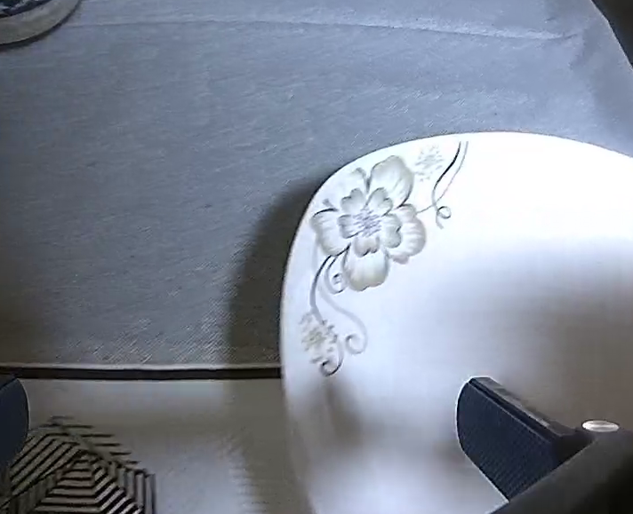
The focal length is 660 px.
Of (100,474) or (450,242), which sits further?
(450,242)

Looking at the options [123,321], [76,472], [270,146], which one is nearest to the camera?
[76,472]

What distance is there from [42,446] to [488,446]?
170mm

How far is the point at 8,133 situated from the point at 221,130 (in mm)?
105

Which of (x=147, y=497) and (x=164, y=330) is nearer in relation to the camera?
(x=147, y=497)

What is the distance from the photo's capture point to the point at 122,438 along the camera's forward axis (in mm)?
232

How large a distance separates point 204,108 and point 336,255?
11.8cm

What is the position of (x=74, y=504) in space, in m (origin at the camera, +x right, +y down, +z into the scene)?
(-0.085, 0.091, 0.216)

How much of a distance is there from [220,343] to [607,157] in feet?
0.62

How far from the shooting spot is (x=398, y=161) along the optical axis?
0.860 ft

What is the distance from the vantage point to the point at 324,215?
242 millimetres

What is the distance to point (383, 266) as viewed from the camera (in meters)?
0.25

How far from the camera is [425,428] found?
0.768ft

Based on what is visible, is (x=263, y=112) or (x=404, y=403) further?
(x=263, y=112)

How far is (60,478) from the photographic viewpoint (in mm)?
220

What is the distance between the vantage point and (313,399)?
210mm

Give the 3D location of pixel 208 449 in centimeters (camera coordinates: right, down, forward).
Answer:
(-3.9, 7.1, 23.5)

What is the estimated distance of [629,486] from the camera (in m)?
0.09

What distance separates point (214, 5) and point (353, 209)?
17.5 centimetres

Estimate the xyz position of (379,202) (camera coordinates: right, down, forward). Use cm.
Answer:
(2.5, -2.1, 25.8)

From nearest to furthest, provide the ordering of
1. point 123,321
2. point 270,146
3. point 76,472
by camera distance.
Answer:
point 76,472 → point 123,321 → point 270,146

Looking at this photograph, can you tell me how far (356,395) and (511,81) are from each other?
218 millimetres

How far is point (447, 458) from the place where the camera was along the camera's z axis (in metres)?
0.23
